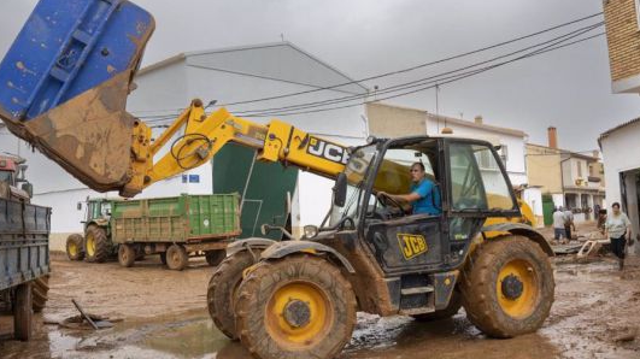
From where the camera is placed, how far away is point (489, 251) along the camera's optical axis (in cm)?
718

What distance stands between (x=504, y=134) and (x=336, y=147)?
36.3 m

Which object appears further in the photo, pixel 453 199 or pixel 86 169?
pixel 453 199

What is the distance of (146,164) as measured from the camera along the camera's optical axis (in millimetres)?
6293

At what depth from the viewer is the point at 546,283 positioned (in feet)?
24.5

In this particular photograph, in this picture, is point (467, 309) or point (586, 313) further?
point (586, 313)

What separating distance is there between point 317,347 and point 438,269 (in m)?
1.67

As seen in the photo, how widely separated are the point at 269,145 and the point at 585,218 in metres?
50.0

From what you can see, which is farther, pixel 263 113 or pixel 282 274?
pixel 263 113

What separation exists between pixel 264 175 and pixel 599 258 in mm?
12518

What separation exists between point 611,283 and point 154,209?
12.6 meters

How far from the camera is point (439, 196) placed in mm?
7061

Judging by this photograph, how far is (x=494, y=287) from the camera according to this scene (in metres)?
7.04

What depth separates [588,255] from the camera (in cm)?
1772

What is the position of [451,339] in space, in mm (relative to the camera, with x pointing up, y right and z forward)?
(-1832, 1506, 7355)

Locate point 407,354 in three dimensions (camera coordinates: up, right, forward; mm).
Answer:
(-1826, 914, 6662)

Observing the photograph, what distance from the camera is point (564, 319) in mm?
8396

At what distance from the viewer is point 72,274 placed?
18.2 metres

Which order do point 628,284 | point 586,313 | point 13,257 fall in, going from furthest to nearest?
point 628,284 → point 586,313 → point 13,257

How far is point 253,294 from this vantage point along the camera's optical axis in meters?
5.88

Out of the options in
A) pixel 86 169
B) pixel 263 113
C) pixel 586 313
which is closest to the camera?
pixel 86 169

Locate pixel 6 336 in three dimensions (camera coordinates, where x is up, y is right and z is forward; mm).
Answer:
(-2152, -4292, 8511)

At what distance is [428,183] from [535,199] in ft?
132
